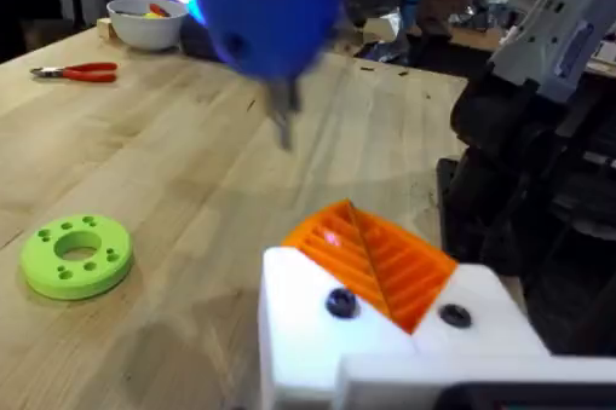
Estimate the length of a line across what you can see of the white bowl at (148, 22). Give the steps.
Actual size ≈ 13.0 cm
Opposite edges: (110, 24), (182, 24)
Apparent size = 182 - 110 = 72 px
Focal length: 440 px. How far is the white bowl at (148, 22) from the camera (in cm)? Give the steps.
Distance from the camera = focal length · actual size / apparent size = 440 · 13.0 / 72 = 79.4 cm
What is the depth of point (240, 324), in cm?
34.6
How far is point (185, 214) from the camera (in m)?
0.451
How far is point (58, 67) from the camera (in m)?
0.748
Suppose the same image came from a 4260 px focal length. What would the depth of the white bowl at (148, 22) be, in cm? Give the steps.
Distance from the camera = focal length · actual size / apparent size = 4260 · 13.0 / 72 = 769.2 cm
